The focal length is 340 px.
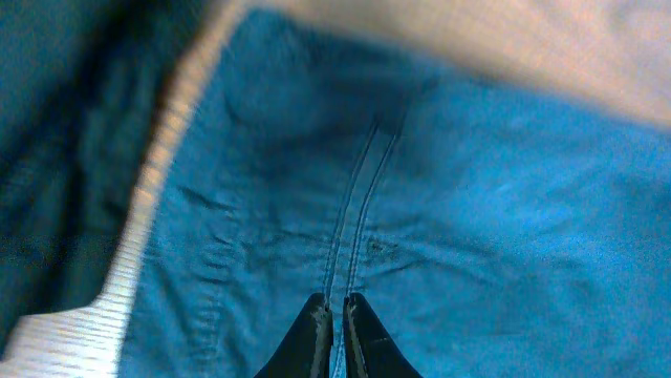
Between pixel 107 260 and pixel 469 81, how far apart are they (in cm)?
24.0

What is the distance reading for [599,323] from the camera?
252mm

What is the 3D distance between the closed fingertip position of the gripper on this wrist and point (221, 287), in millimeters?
114

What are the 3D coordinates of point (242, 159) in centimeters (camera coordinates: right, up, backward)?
(-5.5, 1.8, -19.4)

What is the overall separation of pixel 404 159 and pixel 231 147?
10.5 cm

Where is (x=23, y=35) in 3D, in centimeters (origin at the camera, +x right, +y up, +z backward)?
(-9.6, 4.7, -10.3)

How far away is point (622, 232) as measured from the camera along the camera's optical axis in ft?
0.85

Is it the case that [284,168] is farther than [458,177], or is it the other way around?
[458,177]

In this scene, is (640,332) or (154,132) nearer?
(154,132)

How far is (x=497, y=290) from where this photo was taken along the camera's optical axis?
0.763 feet

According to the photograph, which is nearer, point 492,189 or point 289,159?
point 289,159

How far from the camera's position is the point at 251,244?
195mm

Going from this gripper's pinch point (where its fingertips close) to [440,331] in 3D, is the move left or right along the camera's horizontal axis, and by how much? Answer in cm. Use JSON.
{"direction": "right", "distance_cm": 6.8}

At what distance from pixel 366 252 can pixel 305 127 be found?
0.08 m

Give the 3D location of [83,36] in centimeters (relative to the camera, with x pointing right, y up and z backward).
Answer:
(-8.7, 5.3, -11.5)

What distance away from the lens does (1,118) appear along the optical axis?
106 mm

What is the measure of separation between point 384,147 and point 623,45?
218mm

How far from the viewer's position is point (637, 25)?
26.7 cm

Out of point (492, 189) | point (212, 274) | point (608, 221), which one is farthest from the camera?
point (608, 221)

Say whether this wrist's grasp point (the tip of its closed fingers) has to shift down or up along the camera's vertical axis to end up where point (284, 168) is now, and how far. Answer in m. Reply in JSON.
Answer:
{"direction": "up", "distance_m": 0.046}

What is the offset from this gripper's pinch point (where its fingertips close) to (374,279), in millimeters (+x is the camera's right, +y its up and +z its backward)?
(23, -21, -114)

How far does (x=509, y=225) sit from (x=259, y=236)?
16.7 cm

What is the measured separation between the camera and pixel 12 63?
103 millimetres

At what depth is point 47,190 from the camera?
5.42 inches

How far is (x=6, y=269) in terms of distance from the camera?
0.433ft

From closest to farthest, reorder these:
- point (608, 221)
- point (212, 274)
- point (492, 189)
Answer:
point (212, 274), point (492, 189), point (608, 221)

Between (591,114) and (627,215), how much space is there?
0.08 m
